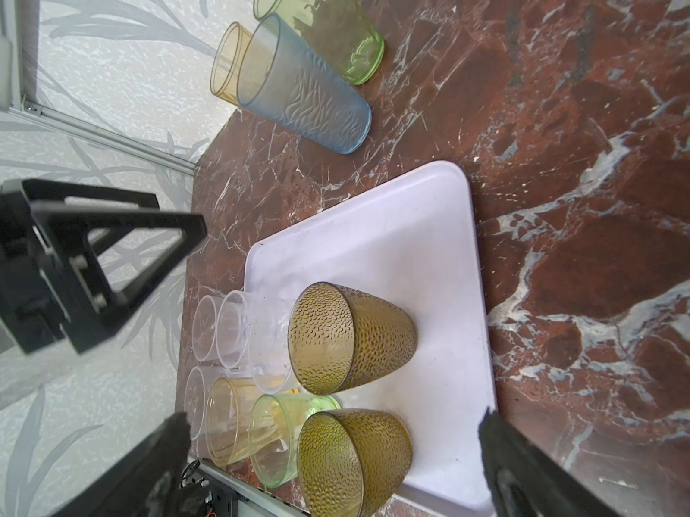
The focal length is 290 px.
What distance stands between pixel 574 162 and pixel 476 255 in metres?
0.09

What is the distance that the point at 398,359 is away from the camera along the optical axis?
24.0 centimetres

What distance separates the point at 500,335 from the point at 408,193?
147mm

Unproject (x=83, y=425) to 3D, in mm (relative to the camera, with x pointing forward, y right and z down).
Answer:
(619, -586, 350)

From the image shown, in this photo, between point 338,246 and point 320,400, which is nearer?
point 320,400

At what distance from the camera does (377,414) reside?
0.25m

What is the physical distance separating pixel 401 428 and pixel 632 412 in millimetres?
153

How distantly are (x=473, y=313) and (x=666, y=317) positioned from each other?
102mm

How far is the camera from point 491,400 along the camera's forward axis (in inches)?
8.29

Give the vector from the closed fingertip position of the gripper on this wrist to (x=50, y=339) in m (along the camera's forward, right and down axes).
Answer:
(0.045, -0.143, -0.013)

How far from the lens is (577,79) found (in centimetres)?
21.9

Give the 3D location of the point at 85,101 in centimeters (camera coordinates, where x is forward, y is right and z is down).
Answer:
(67.3, -62.4, -35.5)

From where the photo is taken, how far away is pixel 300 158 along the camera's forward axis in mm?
458

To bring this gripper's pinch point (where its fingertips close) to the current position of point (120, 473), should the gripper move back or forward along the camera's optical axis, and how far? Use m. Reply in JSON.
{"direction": "back", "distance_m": 0.028}

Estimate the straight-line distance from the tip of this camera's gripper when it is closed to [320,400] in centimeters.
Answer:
22.9

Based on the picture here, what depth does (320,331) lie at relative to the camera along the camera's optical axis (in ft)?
0.84

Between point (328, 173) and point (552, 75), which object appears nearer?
point (552, 75)

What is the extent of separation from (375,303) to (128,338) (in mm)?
766

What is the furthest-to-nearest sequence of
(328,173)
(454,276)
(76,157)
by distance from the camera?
(76,157), (328,173), (454,276)

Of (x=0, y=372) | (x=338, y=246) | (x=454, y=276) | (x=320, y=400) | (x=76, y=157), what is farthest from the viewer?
(x=76, y=157)

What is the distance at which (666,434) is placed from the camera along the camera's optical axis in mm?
164

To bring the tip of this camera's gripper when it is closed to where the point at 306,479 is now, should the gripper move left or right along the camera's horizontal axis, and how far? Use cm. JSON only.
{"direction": "left", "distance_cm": 2.6}

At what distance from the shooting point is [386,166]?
13.05 inches

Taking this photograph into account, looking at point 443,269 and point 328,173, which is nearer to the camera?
point 443,269

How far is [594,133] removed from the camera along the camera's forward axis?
0.21 meters

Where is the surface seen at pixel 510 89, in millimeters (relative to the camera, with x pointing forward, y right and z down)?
(249, 136, -131)

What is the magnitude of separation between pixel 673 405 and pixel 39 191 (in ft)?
1.32
